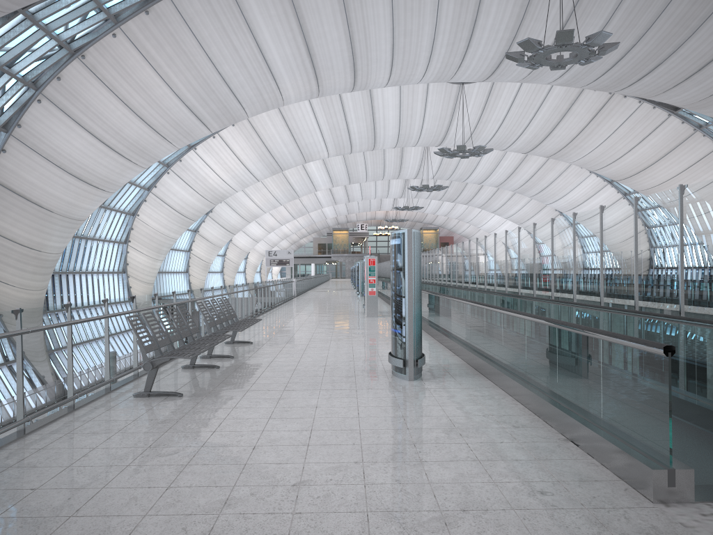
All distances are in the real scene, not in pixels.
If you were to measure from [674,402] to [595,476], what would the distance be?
2.10 metres

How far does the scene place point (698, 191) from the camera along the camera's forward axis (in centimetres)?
593

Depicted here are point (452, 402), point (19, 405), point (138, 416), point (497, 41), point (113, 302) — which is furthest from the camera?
point (497, 41)

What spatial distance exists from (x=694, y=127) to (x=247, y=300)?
38.8m

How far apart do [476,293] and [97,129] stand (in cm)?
2087

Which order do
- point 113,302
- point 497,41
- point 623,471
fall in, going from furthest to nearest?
point 497,41 → point 113,302 → point 623,471

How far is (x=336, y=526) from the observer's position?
3.29 m

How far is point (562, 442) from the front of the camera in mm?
4877

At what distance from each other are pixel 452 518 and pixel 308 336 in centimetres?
973

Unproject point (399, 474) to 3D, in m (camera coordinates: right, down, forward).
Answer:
(0.29, 1.38, 4.12)

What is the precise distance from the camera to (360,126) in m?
46.2

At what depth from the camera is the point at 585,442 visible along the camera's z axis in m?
4.61

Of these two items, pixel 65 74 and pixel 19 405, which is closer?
pixel 19 405

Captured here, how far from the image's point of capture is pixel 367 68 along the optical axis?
1214 inches

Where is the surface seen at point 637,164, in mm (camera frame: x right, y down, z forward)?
(21920, -8013, 48175)

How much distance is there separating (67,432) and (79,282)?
37093 mm

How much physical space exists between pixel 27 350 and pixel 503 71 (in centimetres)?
3142

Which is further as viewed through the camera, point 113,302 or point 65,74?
point 65,74

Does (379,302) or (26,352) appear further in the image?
(379,302)

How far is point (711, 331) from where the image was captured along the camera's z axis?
5297 mm

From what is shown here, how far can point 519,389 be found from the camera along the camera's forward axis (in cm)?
636

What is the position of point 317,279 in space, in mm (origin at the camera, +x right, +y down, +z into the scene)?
(-3856, 1194, 60522)

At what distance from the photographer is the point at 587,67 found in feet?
104
